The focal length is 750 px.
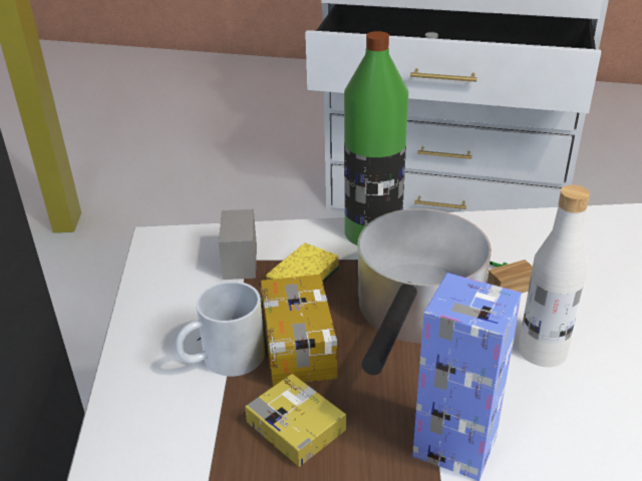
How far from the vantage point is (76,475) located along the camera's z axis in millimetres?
792

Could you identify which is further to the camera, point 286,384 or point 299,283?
point 299,283

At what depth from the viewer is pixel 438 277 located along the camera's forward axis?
3.441ft

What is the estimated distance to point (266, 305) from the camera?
0.914 meters

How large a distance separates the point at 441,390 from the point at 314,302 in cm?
23.8

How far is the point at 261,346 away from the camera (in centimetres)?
91.2

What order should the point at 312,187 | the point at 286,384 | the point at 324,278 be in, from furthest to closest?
1. the point at 312,187
2. the point at 324,278
3. the point at 286,384

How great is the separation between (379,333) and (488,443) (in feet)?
0.512

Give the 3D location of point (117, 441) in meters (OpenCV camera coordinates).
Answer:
(-0.225, 0.223, 0.828)

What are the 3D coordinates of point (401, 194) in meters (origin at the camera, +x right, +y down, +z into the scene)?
(0.118, -0.067, 1.089)

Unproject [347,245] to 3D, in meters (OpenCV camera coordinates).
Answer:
(0.040, 0.007, 1.125)

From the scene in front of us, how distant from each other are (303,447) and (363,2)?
1.318 meters

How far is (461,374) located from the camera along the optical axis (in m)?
0.703

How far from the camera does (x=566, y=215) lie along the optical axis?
0.802 metres

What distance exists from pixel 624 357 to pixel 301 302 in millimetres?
403

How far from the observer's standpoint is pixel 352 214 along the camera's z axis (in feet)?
3.602

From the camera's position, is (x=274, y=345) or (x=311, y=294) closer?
(x=274, y=345)

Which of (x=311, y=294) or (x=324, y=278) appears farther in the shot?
(x=324, y=278)

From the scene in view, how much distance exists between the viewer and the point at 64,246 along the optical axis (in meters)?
2.191

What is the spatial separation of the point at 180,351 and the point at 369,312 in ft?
0.815

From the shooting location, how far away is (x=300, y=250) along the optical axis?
1072mm

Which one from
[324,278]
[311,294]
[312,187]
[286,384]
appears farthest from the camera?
[312,187]

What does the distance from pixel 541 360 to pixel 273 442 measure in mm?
339
